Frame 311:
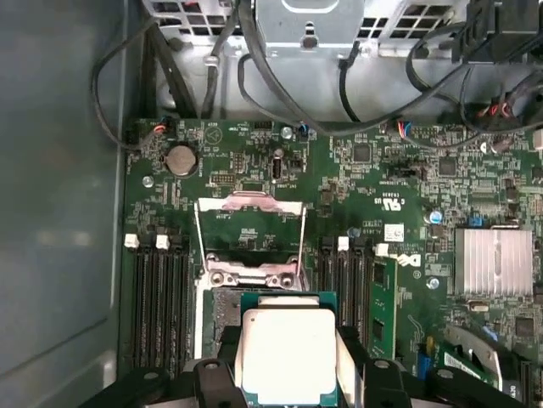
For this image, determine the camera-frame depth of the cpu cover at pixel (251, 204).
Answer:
~8.9 inches.
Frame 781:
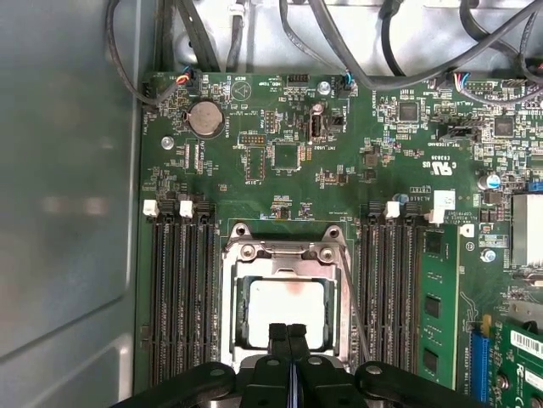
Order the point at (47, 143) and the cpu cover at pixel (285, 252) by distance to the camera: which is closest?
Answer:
The point at (47, 143).
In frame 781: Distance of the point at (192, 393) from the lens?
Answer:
~3.7 inches.
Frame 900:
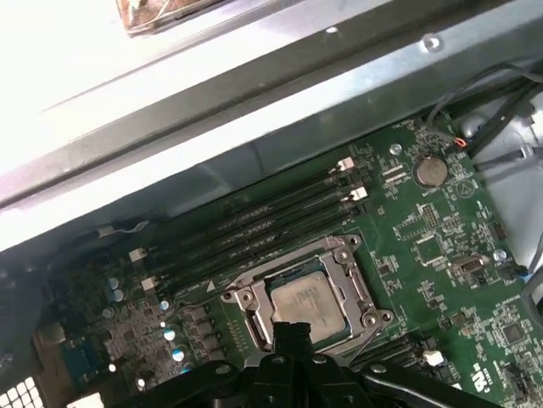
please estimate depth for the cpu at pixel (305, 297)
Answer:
~8.7 inches.
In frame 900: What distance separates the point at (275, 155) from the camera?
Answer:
~6.9 inches.
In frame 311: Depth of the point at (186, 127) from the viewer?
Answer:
~9.2 inches.
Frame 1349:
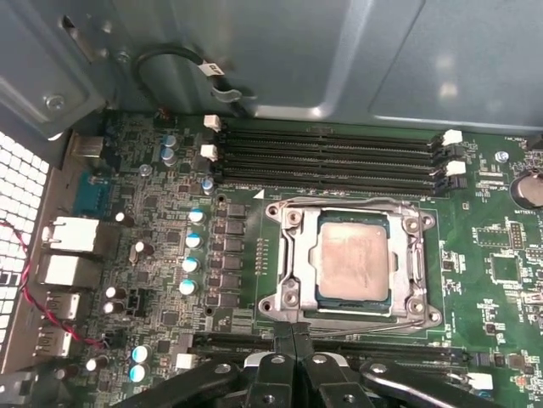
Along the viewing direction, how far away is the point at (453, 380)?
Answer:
~6.8 inches.
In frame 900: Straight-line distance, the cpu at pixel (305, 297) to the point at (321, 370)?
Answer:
~4.6 inches.
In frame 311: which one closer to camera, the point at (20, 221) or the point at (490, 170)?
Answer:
The point at (20, 221).
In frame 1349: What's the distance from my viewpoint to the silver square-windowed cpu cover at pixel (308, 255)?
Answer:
~7.6 inches.
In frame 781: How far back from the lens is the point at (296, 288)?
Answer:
~7.6 inches.
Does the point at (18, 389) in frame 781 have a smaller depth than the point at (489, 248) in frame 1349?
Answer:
Yes.
